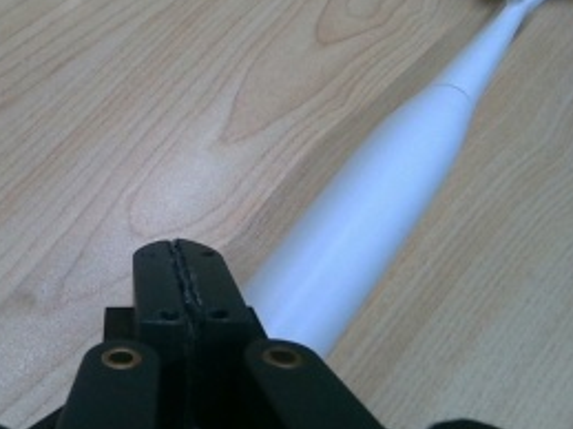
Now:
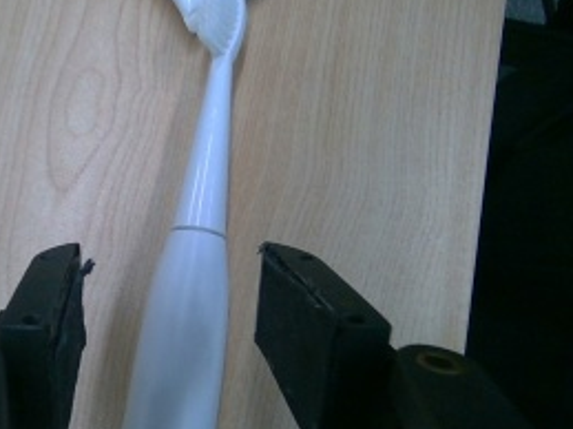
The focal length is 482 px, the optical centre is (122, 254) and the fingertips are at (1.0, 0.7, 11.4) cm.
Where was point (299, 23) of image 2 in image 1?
out of view
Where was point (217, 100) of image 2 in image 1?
[506, 25]
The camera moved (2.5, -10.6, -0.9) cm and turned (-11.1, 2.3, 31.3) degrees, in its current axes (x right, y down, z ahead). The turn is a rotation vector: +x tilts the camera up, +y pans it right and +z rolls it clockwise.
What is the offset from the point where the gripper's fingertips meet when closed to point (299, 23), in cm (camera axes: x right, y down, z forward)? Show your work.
Same point in image 1: out of view, so can't triangulate
Estimated depth ≈ 16.3 cm
Right of the camera = (x − centre x) × depth / focal length = (299 − 122) × 16.3 / 482 = 6.0 cm
Down from the camera = (y − centre y) × depth / focal length = (23 − 254) × 16.3 / 482 = -7.8 cm
From the fingertips = (right, down, depth) − fingertips = (6.0, -7.8, 16.3) − (1.0, 0.7, 11.4) = (5.0, -8.5, 4.9) cm
Between the fingers? no
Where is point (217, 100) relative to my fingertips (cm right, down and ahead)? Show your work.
Same point in image 1: (506, 25)
Lens distortion: small
With the camera's turn undone = (506, 25) rotated by (11.1, -2.3, -31.3) degrees = (313, -286)
Disparity in y = -286 − 100 = -386 px
Pixels from centre = -286 − 254 = -540 px
Depth = (focal length × move down − pixels from centre × move ahead) / disparity = (482 × (-10.6) − (-540) × (-0.9)) / (-386) = (-5109.2 − 486) / (-386) = -5595.2 / (-386) = 14.5 cm
Right of the camera = (x − centre x) × depth / focal length = (217 − 122) × 14.5 / 482 = 2.9 cm
Down from the camera = (y − centre y) × depth / focal length = (100 − 254) × 14.5 / 482 = -4.6 cm
From the fingertips = (right, down, depth) − fingertips = (2.9, -4.6, 14.5) − (1.0, 0.7, 11.4) = (1.9, -5.3, 3.1) cm
Between the fingers? no
